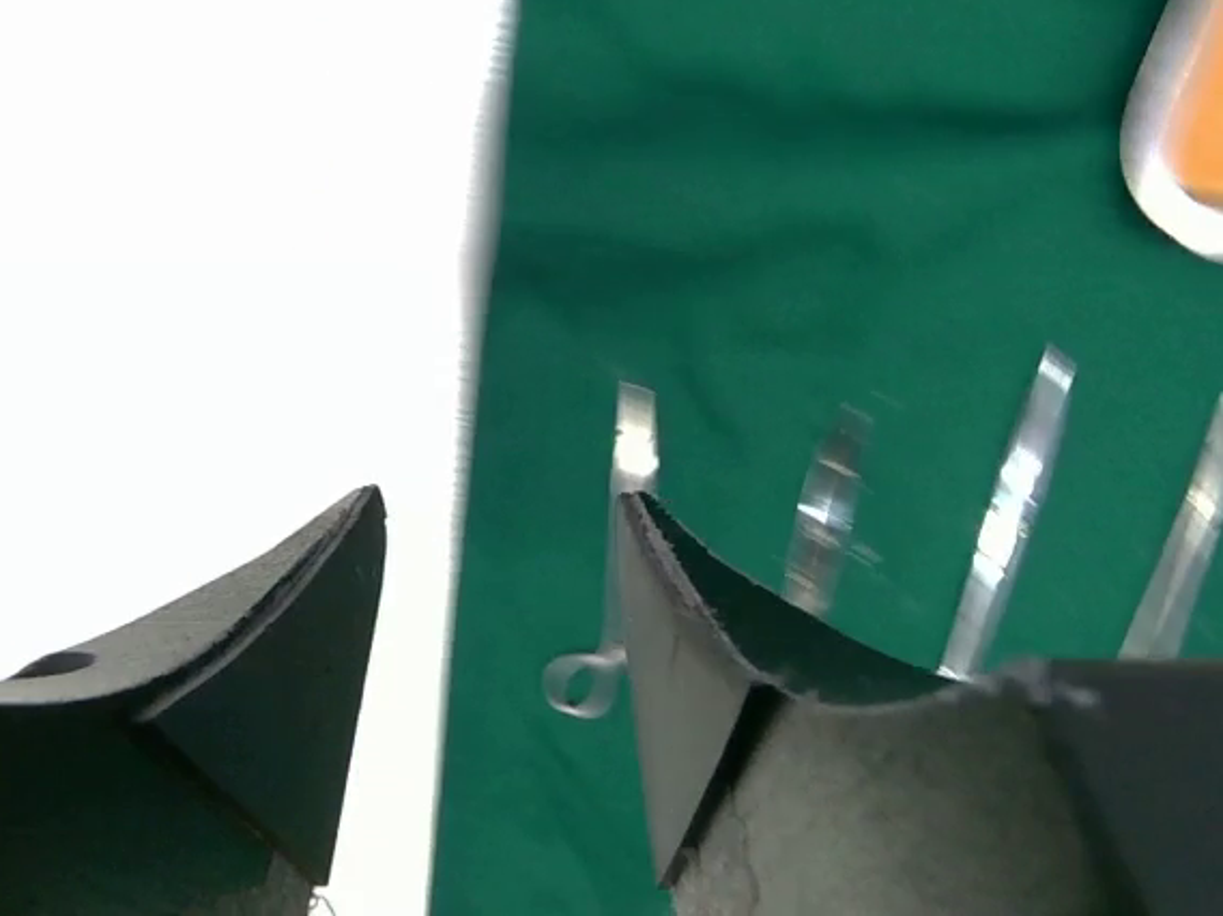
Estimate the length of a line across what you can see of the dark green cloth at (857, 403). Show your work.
Physical size ≈ 25.4 cm
Edges: (482, 372), (1202, 433)
Size in pixels = √((1202 - 482)² + (433 - 372)²) = 723 px
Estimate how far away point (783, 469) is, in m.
0.29
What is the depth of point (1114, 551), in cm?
30.8
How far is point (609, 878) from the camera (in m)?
0.34
